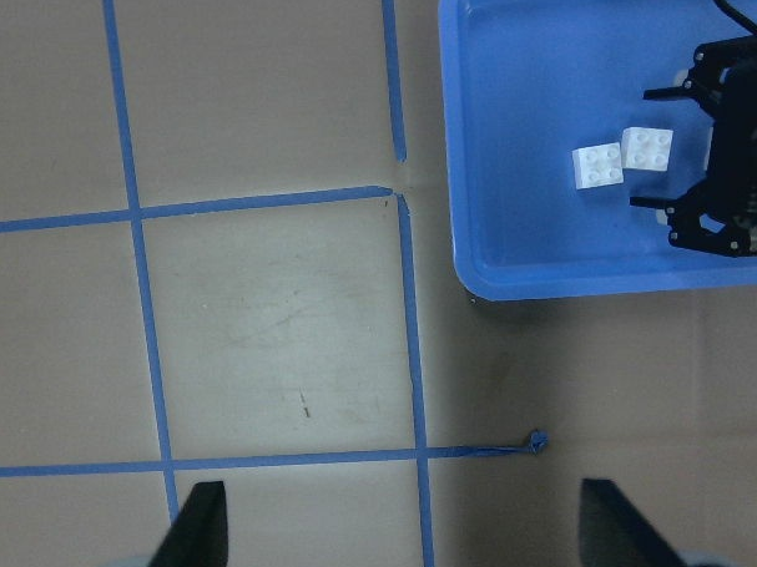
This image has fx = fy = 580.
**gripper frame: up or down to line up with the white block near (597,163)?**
Up.

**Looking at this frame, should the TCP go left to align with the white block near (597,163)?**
No.

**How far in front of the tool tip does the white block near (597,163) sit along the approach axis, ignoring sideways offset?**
0.318 meters.

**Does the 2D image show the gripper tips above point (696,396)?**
No.

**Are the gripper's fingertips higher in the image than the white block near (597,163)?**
No.

